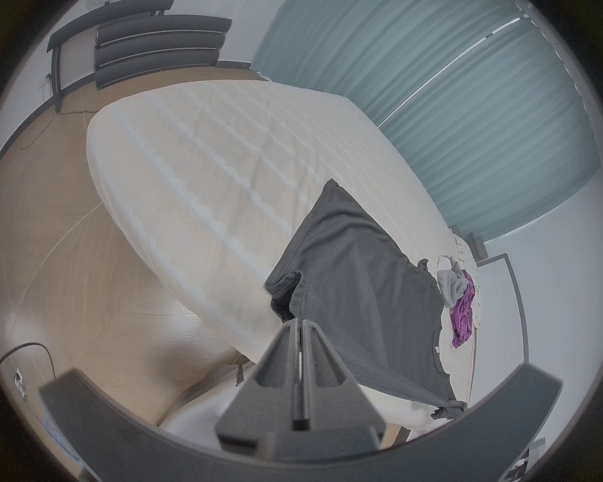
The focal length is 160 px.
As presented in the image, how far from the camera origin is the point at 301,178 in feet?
1.017

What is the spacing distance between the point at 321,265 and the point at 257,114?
1.236 ft

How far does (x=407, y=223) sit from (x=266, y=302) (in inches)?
22.56

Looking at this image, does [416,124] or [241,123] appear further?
[416,124]

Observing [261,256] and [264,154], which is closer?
[261,256]

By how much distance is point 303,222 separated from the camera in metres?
0.269

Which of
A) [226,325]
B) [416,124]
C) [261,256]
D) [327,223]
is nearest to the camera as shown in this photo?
[226,325]

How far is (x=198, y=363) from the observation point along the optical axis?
403mm

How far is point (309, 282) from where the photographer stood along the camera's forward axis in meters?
0.228

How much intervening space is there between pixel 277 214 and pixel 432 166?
5.594 ft

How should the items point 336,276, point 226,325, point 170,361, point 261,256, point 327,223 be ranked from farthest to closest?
1. point 170,361
2. point 327,223
3. point 336,276
4. point 261,256
5. point 226,325

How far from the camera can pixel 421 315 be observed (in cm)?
37.4

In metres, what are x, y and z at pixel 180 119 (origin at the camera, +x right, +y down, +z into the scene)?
(-0.218, -0.221, 0.209)

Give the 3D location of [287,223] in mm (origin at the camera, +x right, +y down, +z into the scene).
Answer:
(-21, -28, 253)

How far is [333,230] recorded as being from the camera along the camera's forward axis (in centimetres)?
29.3

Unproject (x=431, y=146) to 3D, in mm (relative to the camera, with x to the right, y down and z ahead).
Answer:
(1172, -851, 1076)

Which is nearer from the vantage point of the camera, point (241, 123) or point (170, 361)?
point (241, 123)

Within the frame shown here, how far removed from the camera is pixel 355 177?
1.432ft

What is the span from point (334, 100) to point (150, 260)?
1107 mm

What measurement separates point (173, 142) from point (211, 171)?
0.290ft

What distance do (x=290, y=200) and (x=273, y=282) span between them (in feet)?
0.462

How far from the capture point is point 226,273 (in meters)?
0.183

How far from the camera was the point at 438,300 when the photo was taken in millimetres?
433
